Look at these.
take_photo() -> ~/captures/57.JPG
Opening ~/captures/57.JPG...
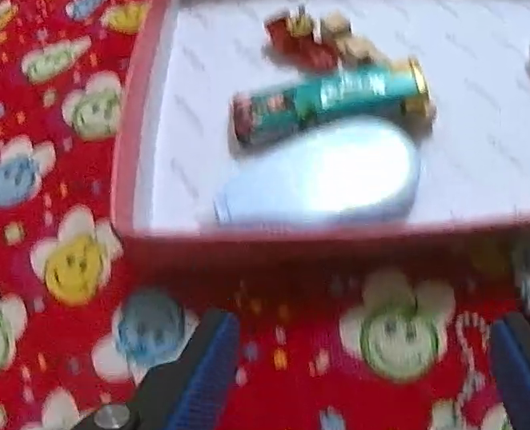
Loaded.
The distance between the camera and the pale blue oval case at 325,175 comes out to 6.9 inches.
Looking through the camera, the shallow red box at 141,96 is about 7.7 inches away.
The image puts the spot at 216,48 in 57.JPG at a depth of 9.2 inches.
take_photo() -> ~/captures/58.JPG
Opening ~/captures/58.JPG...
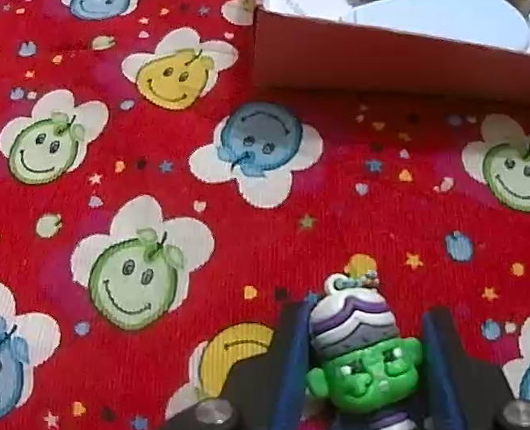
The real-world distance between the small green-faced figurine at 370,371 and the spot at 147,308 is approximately 2.4 inches.
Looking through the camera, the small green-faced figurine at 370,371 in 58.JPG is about 4.2 inches away.
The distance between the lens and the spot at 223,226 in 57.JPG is 6.8 inches.
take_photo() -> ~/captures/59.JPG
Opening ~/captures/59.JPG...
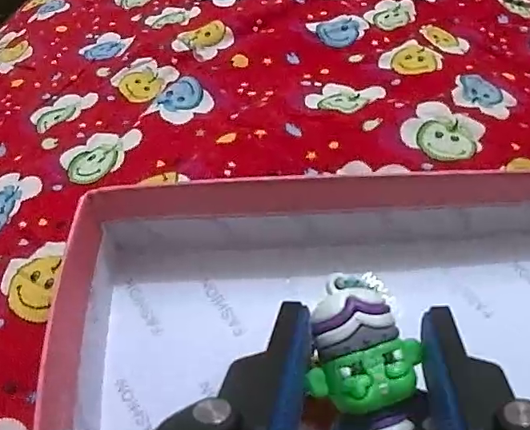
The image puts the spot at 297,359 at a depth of 4.1 inches.
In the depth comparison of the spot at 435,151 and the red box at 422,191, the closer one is the red box at 422,191.
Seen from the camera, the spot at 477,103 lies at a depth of 8.8 inches.
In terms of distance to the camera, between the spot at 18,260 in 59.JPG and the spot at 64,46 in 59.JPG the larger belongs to the spot at 64,46 in 59.JPG.
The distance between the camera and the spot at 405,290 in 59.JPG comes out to 6.1 inches.
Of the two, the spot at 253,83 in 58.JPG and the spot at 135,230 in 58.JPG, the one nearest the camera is the spot at 135,230 in 58.JPG.
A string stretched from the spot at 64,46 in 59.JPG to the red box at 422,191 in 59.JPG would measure 10.9 inches.
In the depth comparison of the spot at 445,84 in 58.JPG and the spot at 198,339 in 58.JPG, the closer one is the spot at 198,339 in 58.JPG.
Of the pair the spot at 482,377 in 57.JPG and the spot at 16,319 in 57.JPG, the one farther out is the spot at 16,319 in 57.JPG.
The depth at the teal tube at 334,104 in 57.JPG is 7.3 inches.
